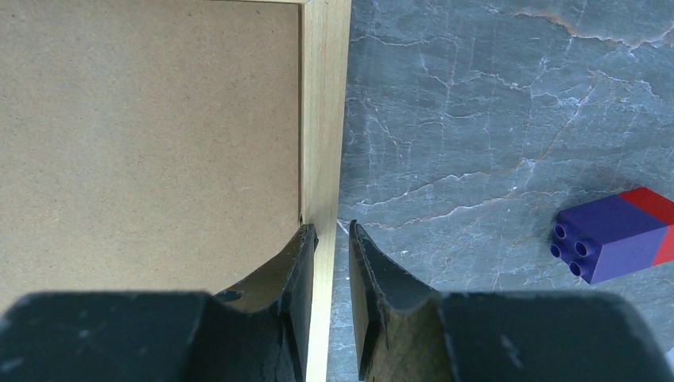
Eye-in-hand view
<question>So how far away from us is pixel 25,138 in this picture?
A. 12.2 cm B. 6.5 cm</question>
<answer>A</answer>
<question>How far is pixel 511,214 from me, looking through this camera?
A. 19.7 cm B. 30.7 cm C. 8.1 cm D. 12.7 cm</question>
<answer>A</answer>
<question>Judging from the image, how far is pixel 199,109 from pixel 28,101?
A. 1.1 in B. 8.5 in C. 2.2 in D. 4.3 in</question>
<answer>C</answer>
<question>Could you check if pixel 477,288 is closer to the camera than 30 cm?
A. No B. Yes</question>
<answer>B</answer>
